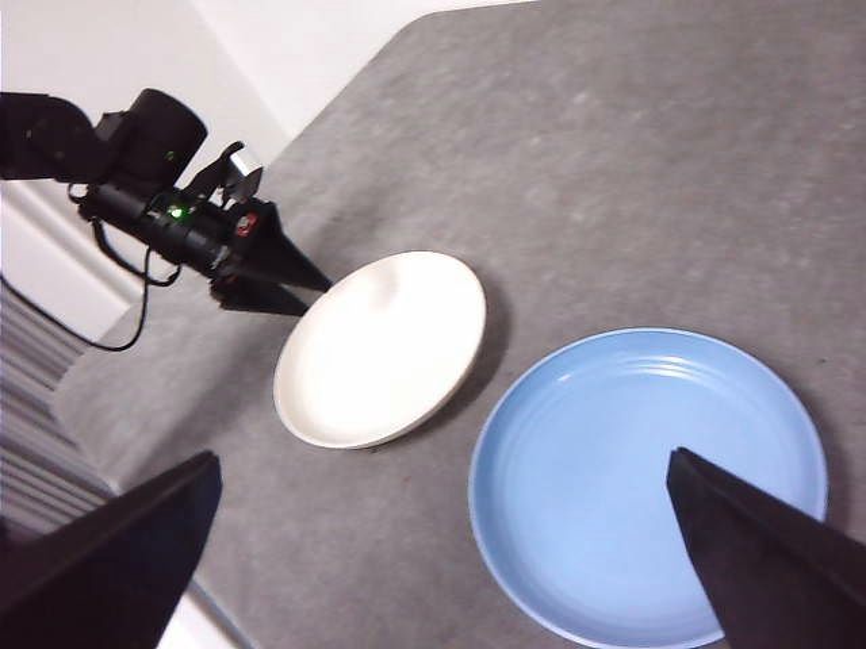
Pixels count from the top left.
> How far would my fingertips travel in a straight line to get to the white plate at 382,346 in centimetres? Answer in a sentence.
Measured from the fingertips, the white plate at 382,346 is 41.7 cm away.
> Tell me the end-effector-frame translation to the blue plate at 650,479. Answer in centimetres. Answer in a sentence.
My fingers reach the blue plate at 650,479 once I move 12.3 cm right, 14.9 cm down and 20.5 cm forward.
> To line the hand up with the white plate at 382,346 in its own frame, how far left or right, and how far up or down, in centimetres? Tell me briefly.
Move the gripper 5.4 cm left and 14.2 cm down.
